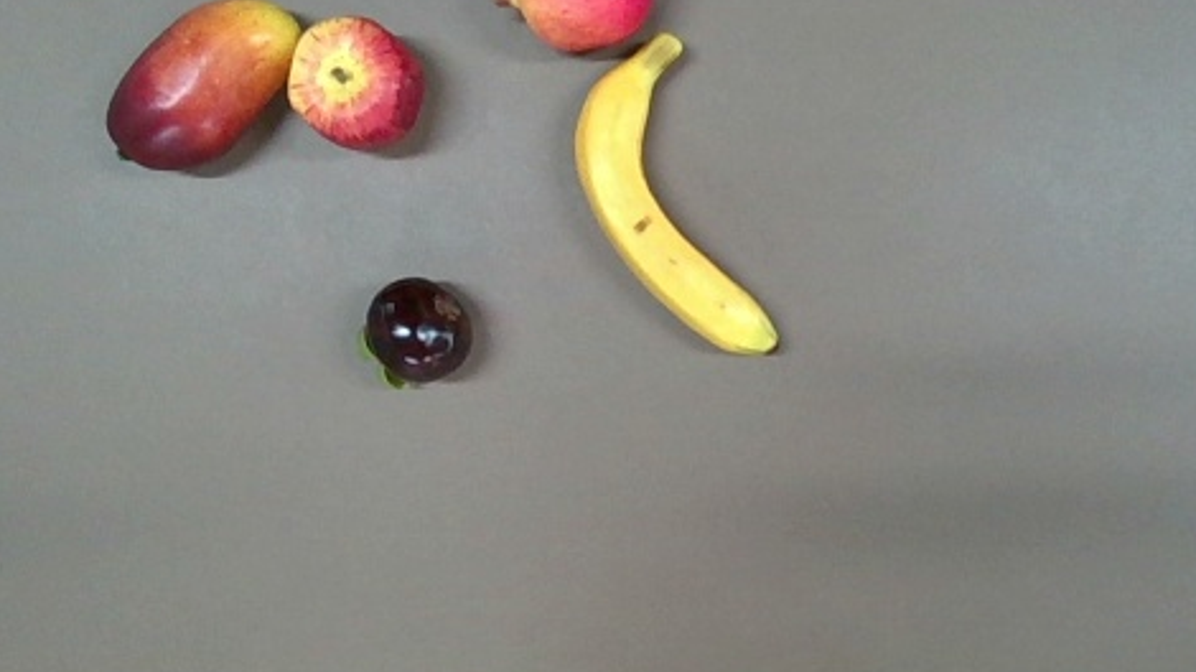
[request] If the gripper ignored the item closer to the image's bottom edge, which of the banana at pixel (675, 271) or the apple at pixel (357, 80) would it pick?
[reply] the apple
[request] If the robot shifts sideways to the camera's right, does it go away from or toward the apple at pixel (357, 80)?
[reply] away from
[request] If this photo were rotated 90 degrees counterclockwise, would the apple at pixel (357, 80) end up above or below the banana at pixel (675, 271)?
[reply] below
